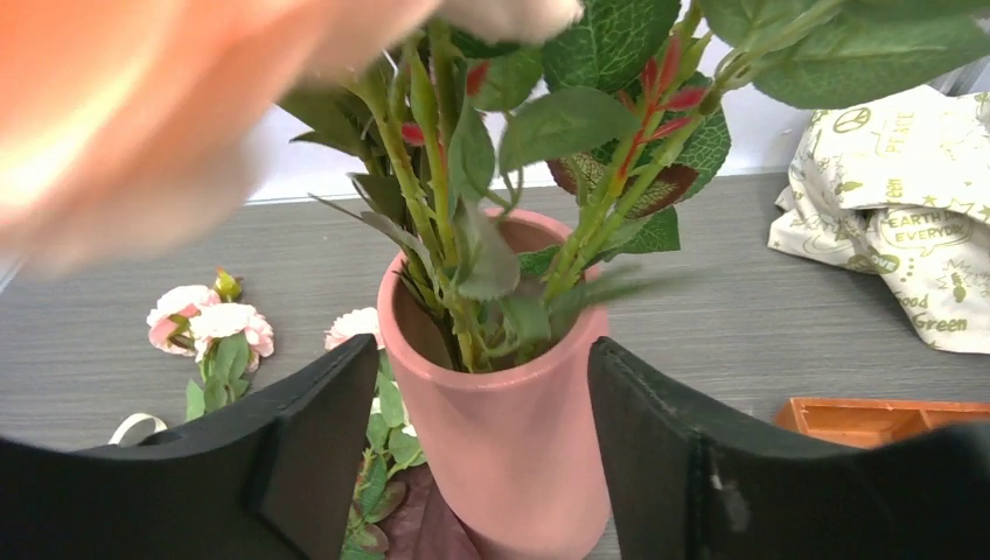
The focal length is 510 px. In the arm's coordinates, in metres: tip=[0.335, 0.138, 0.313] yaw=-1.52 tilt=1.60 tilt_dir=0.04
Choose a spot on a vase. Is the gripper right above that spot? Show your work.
Vase: at (503, 422)
Spot straight below the gripper: (495, 407)
Error right in the picture ≈ 0.001 m
Error up in the picture ≈ -0.001 m
Picture right, in the arm's axes = (cos(yaw), sin(yaw)) = (cos(-1.52), sin(-1.52)) = (0.051, -0.999)
Picture up, in the arm's axes = (-sin(yaw), cos(yaw)) = (0.999, 0.051)
Move = error right · picture right + error up · picture up = 0.001 · (0.051, -0.999) + (-0.001) · (0.999, 0.051) = (-0.001, -0.001) m
Target = tip + move = (0.335, 0.138) + (-0.001, -0.001) = (0.334, 0.137) m
Length of the move = √((-0.001)² + (-0.001)²) = 0.001 m
Lined up (within 0.02 m)? 0.001 < 0.02, so yes
